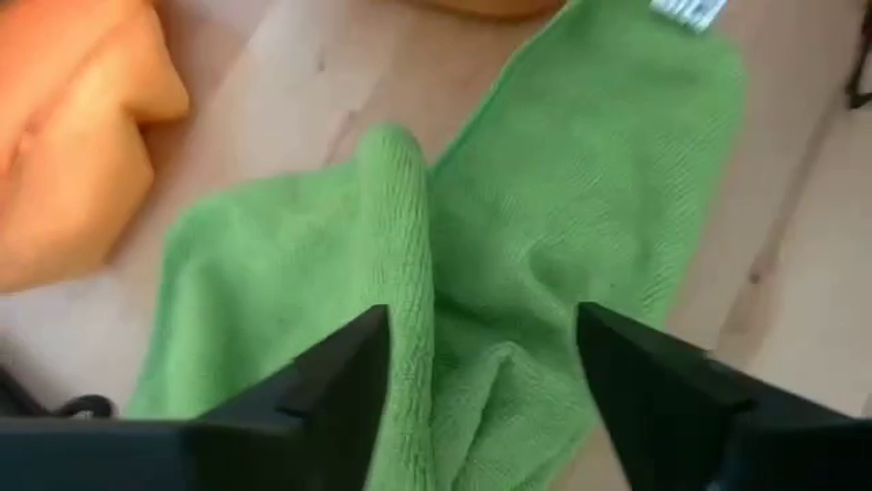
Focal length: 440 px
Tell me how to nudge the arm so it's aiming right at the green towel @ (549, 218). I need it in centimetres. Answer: 3.1 centimetres right / 1.0 centimetres up.
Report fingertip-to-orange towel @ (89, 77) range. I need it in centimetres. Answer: Roughly 24.9 centimetres.
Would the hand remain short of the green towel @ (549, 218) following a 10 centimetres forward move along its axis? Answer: No.
